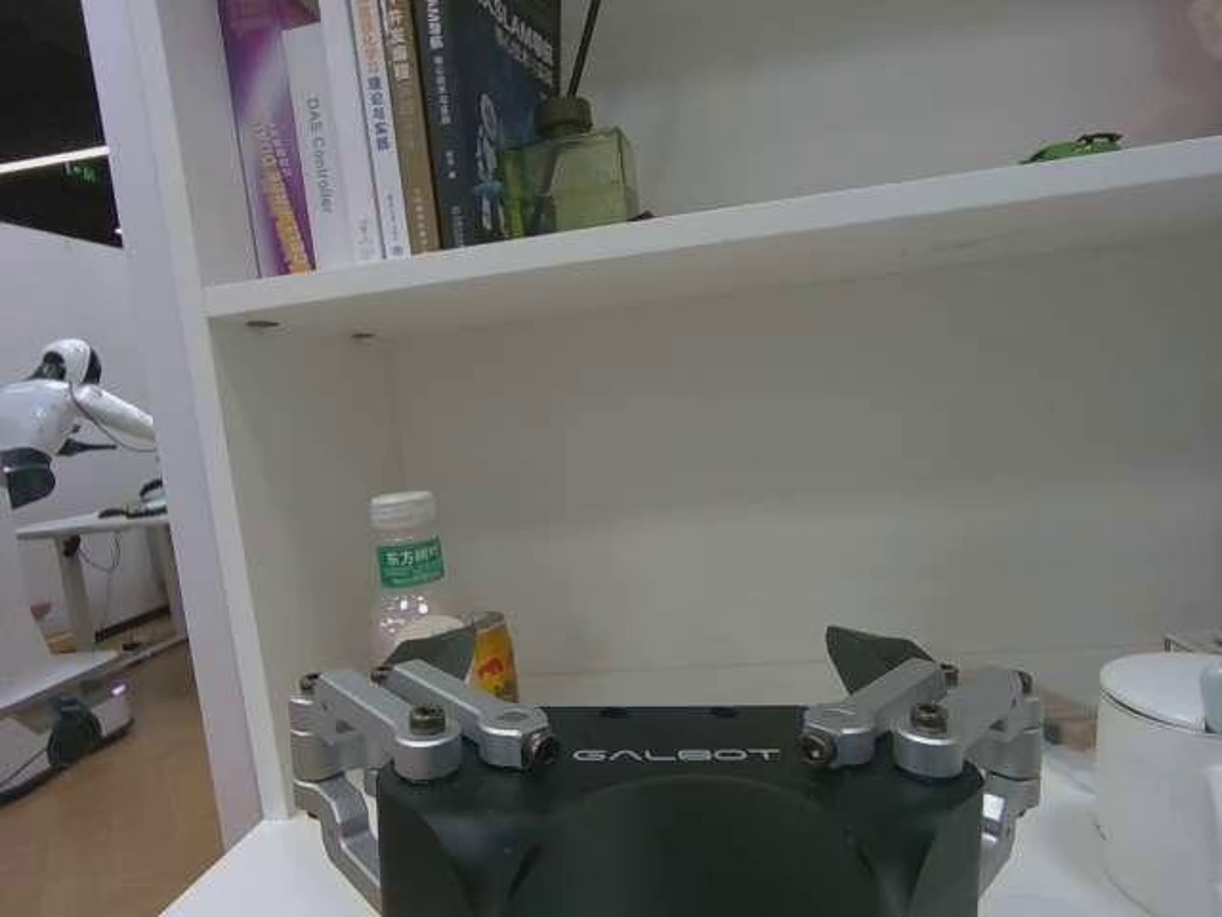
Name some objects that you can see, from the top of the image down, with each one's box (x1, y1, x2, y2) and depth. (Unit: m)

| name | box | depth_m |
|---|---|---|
| book | [414, 0, 559, 248] | 0.513 |
| book | [382, 0, 441, 252] | 0.470 |
| book | [220, 0, 315, 275] | 0.493 |
| book | [349, 0, 411, 258] | 0.481 |
| book | [319, 0, 384, 262] | 0.477 |
| book | [281, 0, 355, 267] | 0.497 |
| green glass bottle | [502, 96, 638, 237] | 0.525 |
| clear plastic bottle | [370, 491, 474, 667] | 0.474 |
| white ceramic mug | [1096, 653, 1222, 917] | 0.314 |

